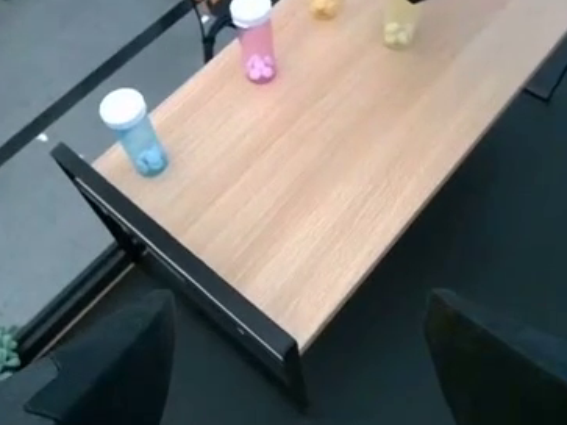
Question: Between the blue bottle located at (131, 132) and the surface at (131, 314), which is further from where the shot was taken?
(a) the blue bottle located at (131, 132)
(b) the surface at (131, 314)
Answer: (a) the blue bottle located at (131, 132)

